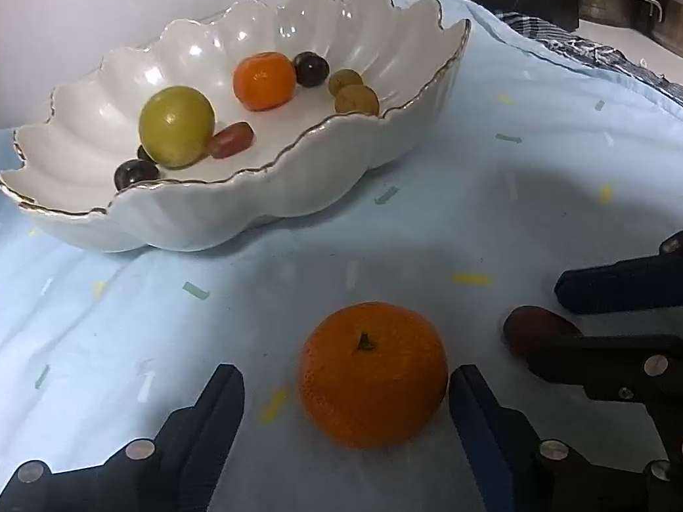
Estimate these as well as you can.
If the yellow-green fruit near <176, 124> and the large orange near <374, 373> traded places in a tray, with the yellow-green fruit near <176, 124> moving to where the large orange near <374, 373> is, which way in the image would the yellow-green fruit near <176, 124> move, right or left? right
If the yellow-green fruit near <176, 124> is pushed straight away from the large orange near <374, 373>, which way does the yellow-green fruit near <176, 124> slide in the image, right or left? left
